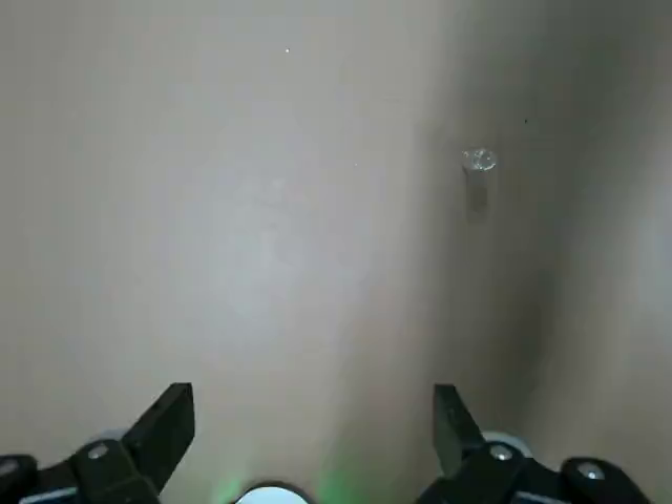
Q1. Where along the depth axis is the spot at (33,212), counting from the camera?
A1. 60 cm

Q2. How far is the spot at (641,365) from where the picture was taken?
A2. 62 cm

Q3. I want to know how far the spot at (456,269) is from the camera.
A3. 59 cm

